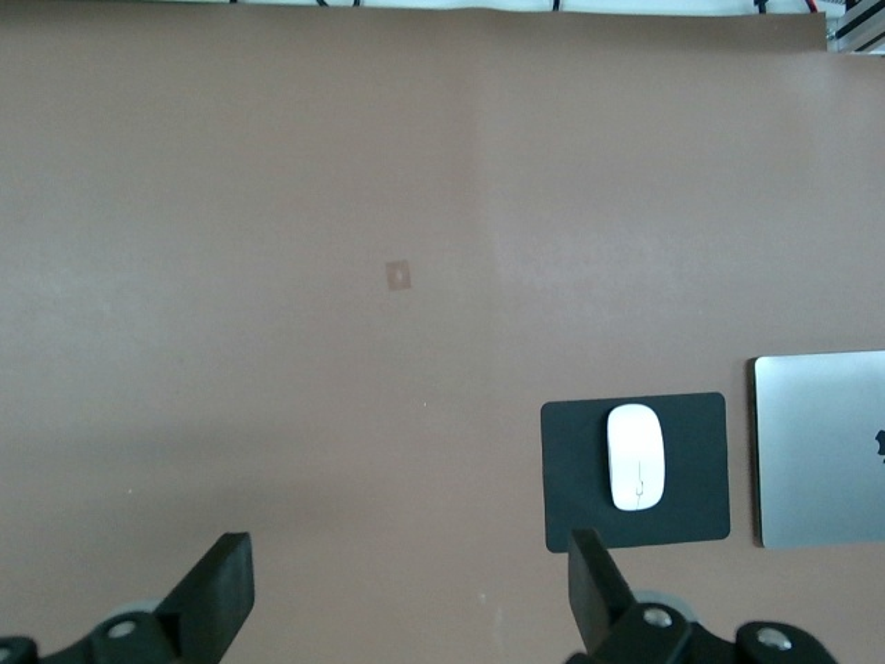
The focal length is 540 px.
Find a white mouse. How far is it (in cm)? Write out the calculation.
Pixel: (634, 428)
Edges: (632, 404), (639, 510)
Size in pixels = √((639 − 632)² + (510 − 404)²) = 106 px
Actual size ≈ 11.2 cm
Distance from the camera = focal length × actual size ÷ size in pixels = 540 × 11.2 ÷ 106 = 57.1 cm
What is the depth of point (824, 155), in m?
0.595
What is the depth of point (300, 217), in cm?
54.9
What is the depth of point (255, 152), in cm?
54.5
